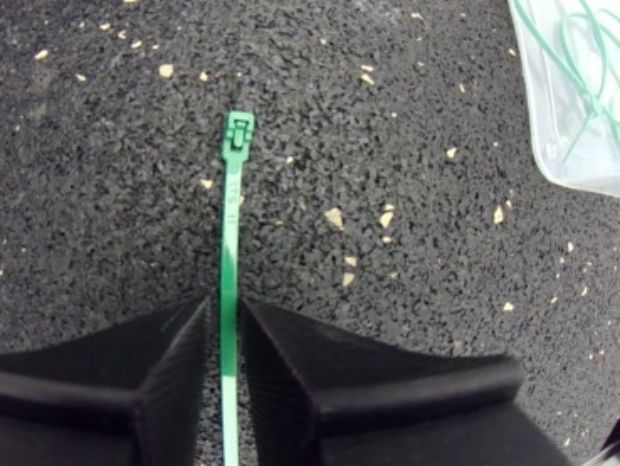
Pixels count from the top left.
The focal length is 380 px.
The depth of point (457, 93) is 12.7 centimetres.
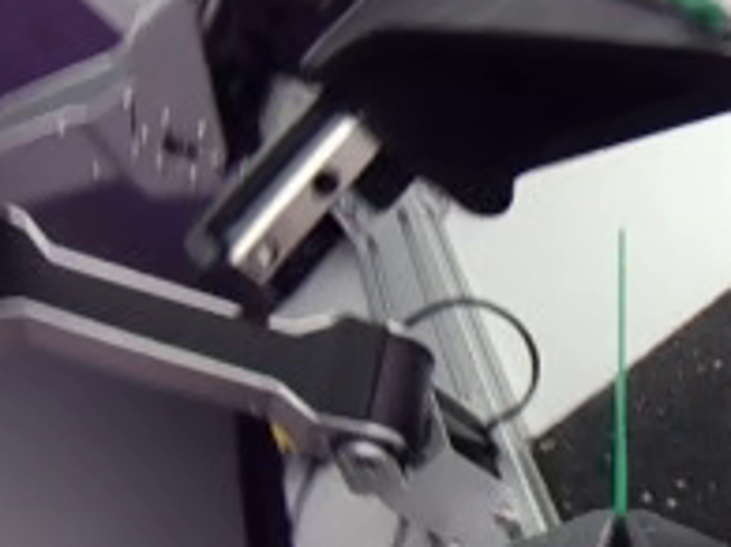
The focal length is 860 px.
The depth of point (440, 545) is 51.9 centimetres.
